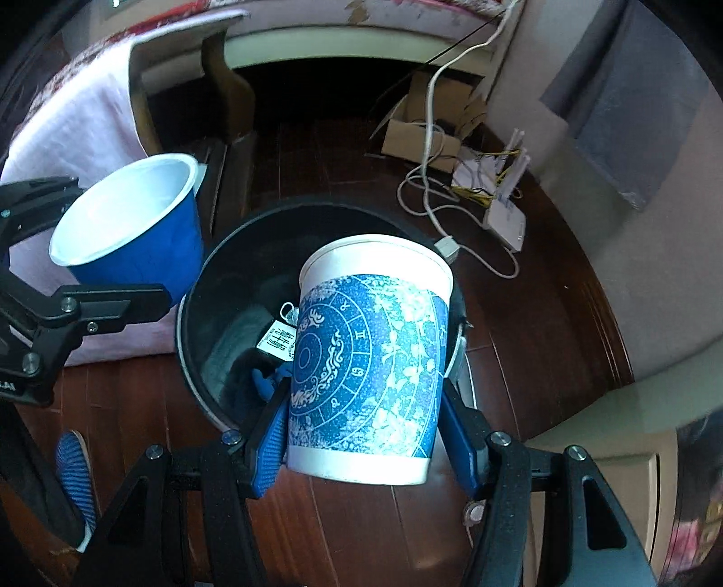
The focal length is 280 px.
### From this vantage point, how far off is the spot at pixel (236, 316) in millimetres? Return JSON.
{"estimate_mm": 307}

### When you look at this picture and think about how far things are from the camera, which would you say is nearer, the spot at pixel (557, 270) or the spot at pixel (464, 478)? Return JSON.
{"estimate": "spot at pixel (464, 478)"}

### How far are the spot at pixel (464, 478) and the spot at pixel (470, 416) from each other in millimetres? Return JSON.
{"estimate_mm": 23}

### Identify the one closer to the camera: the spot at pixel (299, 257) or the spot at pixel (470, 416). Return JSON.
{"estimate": "spot at pixel (470, 416)"}

